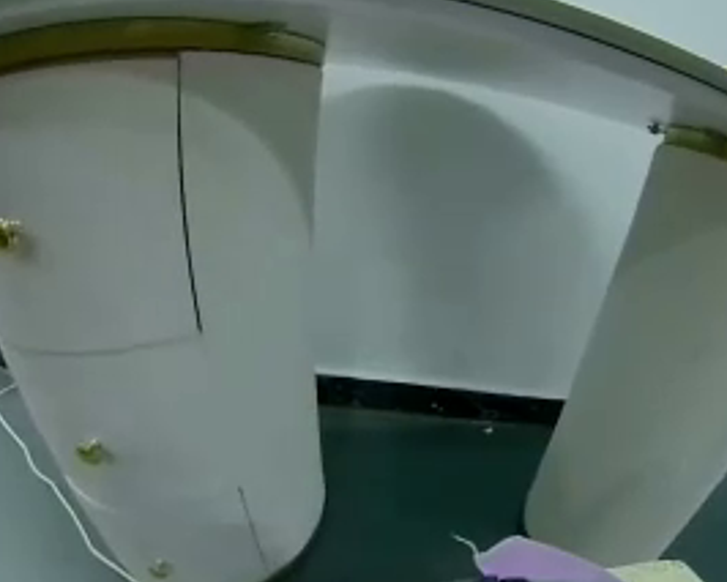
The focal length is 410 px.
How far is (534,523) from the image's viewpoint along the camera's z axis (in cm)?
61.9

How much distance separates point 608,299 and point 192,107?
51.5 centimetres

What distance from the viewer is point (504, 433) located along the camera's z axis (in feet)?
2.98

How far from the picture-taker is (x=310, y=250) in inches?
20.38

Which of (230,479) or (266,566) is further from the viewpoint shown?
(266,566)

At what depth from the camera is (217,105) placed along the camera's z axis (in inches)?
12.83

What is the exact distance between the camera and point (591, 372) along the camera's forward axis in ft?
1.68

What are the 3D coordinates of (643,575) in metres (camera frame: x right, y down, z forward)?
(0.187, 0.197, 0.194)

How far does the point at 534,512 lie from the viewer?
624 mm

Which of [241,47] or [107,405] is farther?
[107,405]

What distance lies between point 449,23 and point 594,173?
2.058 ft

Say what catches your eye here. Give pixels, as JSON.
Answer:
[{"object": "cloth", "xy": [553, 564]}]

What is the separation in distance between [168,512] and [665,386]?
0.62 metres

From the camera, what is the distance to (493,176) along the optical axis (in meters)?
0.76

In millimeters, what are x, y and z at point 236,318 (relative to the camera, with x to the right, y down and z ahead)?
(-123, 24, 411)

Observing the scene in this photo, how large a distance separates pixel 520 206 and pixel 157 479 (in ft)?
2.40

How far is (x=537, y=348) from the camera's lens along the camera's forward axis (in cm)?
87.0

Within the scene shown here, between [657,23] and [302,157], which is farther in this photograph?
[657,23]
